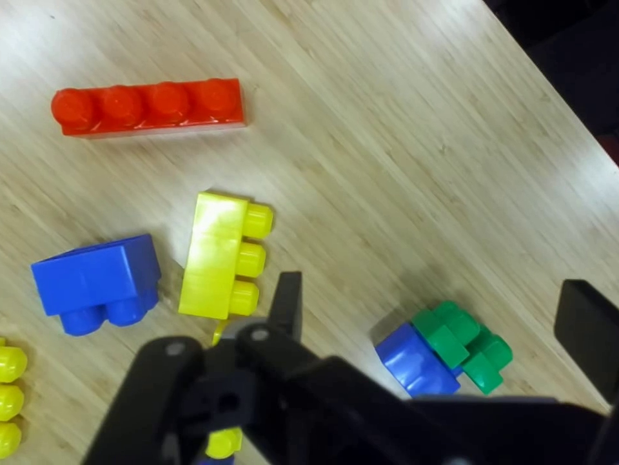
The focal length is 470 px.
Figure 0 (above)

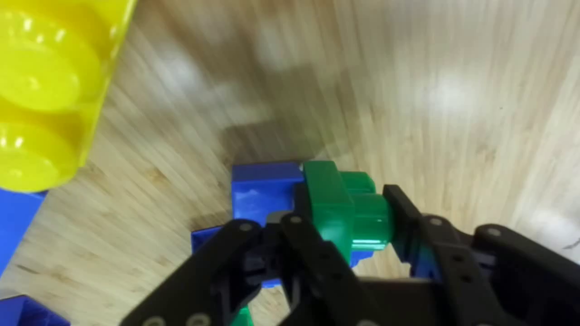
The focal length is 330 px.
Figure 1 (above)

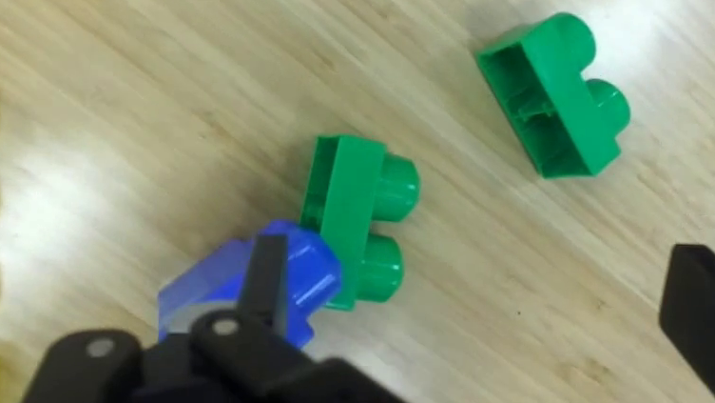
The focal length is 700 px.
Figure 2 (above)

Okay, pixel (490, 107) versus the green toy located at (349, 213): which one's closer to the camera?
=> The green toy located at (349, 213)
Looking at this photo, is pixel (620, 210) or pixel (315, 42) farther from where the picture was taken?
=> Pixel (620, 210)
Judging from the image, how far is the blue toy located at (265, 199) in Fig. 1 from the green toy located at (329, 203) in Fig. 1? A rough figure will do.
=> 4 cm
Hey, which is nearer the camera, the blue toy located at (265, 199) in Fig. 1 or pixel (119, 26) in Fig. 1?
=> Pixel (119, 26) in Fig. 1
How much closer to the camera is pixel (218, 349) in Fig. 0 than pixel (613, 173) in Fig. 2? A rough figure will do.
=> 19 cm
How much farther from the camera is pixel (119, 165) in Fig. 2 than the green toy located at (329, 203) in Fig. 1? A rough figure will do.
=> 12 cm
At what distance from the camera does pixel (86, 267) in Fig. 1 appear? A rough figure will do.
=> 24 cm
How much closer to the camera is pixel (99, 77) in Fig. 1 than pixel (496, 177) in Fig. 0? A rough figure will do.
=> 30 cm
